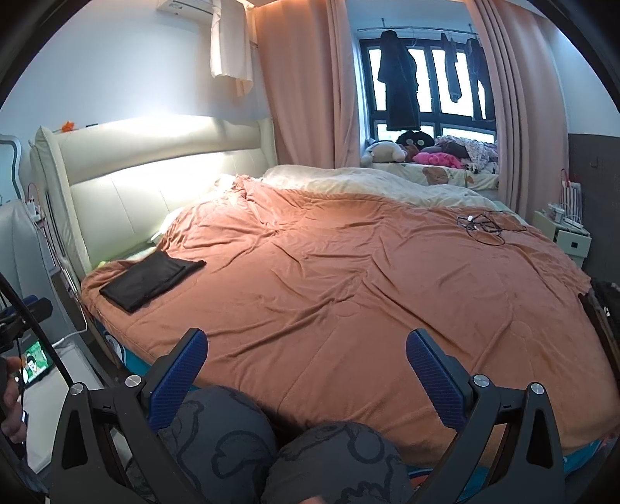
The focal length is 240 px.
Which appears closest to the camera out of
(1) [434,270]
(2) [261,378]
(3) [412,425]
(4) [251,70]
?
(3) [412,425]

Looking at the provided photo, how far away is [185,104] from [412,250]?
1.498 metres

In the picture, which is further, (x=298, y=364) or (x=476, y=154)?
(x=476, y=154)

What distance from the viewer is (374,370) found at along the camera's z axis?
252 millimetres

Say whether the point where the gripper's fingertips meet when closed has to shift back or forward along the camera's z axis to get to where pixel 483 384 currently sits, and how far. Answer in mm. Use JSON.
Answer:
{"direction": "back", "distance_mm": 68}

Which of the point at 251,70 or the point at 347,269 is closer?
the point at 347,269

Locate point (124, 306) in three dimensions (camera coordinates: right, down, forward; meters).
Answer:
(-0.381, 0.102, 0.398)

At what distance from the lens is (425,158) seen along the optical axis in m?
1.374

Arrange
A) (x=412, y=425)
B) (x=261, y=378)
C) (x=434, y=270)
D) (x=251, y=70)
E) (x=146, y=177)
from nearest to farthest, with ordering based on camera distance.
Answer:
1. (x=412, y=425)
2. (x=261, y=378)
3. (x=434, y=270)
4. (x=146, y=177)
5. (x=251, y=70)

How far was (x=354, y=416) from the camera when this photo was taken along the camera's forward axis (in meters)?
0.198

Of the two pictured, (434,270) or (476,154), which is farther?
(476,154)

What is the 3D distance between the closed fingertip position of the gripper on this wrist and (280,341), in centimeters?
20.7

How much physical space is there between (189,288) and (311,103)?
1.422 m

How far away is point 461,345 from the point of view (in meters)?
0.258

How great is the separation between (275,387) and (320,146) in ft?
4.978

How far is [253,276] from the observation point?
1.696 feet

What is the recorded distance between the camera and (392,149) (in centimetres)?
137.8

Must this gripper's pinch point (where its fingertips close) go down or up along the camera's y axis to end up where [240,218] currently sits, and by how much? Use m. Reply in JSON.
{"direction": "up", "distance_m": 0.191}

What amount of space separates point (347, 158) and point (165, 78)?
4.212 feet

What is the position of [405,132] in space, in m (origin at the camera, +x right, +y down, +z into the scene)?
(0.820, -1.038, 1.683)

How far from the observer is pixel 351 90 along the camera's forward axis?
1259 millimetres

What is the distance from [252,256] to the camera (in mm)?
636

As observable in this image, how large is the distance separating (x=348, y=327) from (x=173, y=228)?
2.276ft

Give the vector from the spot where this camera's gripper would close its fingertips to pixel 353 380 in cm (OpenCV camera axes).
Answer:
(5.2, 9.9, 11.3)

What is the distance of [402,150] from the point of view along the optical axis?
1.354 meters

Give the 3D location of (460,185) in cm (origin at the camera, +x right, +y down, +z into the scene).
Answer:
(93.6, -44.3, 120.9)

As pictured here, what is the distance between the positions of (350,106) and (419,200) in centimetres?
84.6
